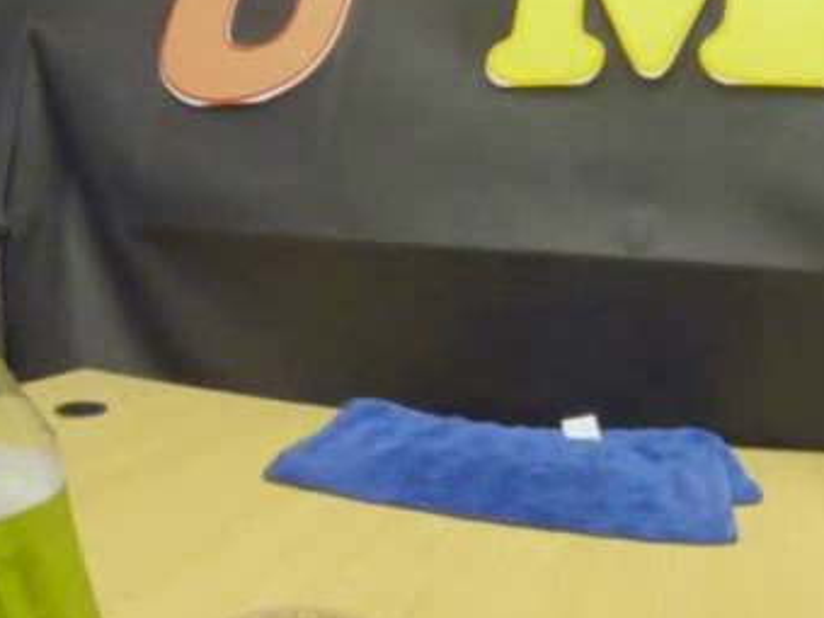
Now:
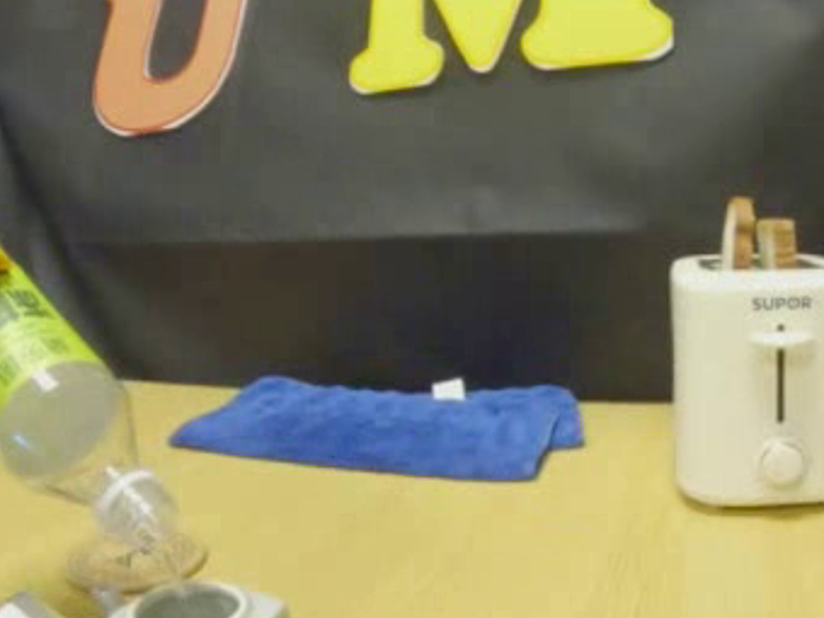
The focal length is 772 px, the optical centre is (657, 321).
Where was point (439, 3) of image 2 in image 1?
out of view
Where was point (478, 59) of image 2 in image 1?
[647, 63]
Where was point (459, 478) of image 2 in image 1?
[649, 539]
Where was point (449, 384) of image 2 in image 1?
[581, 420]
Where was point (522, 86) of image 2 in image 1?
[693, 99]
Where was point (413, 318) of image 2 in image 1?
[545, 343]
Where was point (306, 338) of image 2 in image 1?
[409, 355]
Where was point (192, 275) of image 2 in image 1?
[270, 272]
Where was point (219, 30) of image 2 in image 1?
out of view
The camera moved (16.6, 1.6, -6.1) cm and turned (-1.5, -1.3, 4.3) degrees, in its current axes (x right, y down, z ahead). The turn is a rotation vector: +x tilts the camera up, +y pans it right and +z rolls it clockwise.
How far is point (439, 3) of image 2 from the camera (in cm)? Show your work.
Match in image 1: out of view, so can't triangulate
Depth by eye ≈ 73.0 cm
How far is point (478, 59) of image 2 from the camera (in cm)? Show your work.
Match in image 1: (647, 63)
Lens distortion: too large to triangulate
Depth by eye ≈ 72.5 cm
